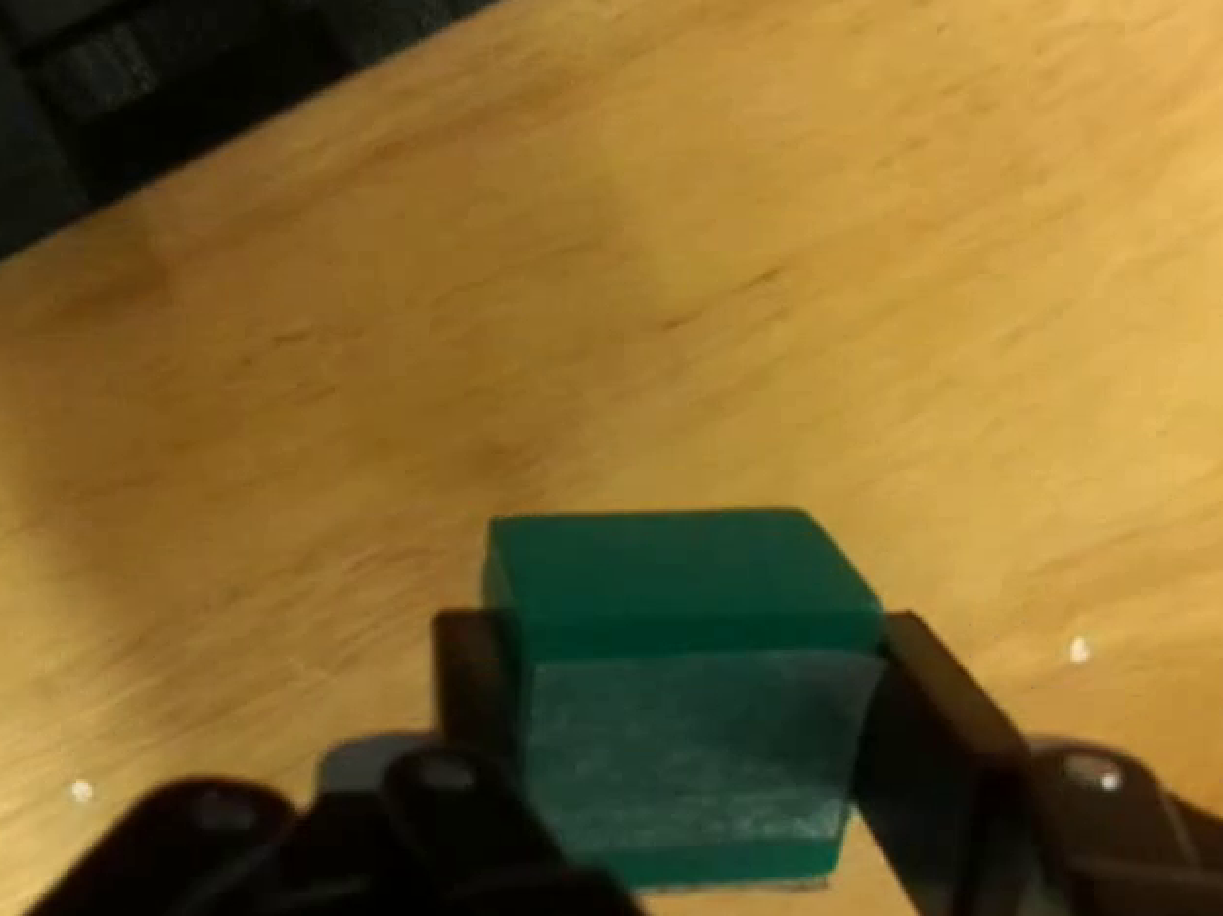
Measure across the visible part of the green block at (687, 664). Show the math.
Physical span: about 4.6 cm
Opposite edges: (683, 513), (694, 887)
Span in the image = sqrt((694 - 683)^2 + (887 - 513)^2) = 374 px
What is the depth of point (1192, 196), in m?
0.277
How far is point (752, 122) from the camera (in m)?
0.263
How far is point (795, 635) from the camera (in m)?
0.154
